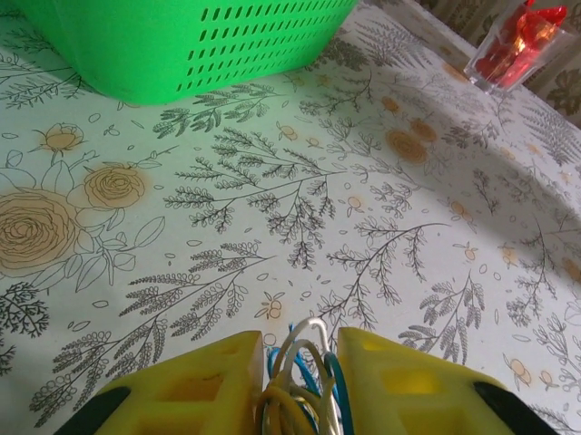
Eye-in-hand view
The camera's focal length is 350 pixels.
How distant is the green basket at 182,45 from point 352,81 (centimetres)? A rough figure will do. 19 centimetres
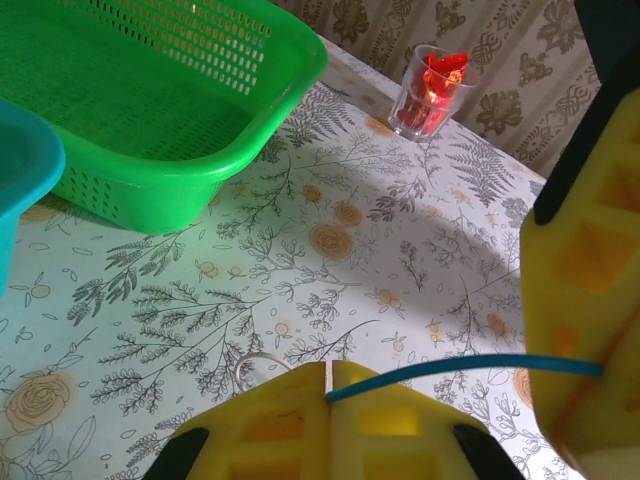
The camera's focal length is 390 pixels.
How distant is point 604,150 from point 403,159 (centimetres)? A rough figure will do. 40 centimetres
